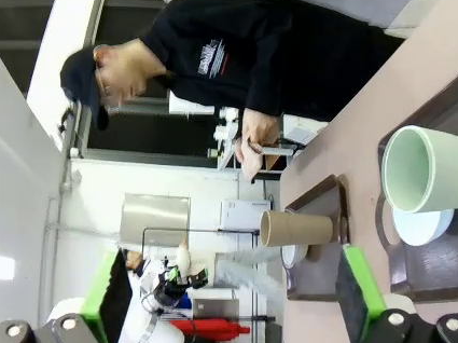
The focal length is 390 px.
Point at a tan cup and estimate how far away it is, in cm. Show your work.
Location: (280, 228)
Edge pixels: (296, 214), (296, 244)
Apparent size = 244 − 214 = 30 px
Physical size ≈ 6.8 cm
Distance = focal length × physical size ÷ apparent size = 390 × 6.8 ÷ 30 = 88.4 cm
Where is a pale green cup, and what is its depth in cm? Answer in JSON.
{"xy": [435, 170], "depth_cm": 31.2}
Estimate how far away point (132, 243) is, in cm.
407.6
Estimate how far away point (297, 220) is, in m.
0.859
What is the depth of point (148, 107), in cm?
458.0
